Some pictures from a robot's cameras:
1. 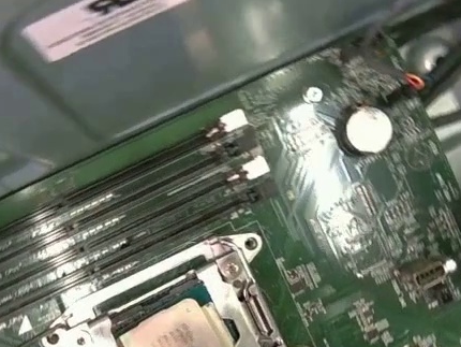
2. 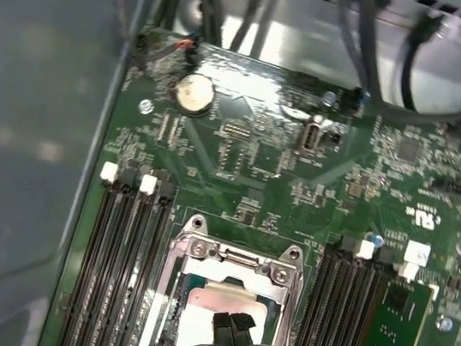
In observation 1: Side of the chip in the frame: left.
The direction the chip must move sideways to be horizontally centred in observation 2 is left.
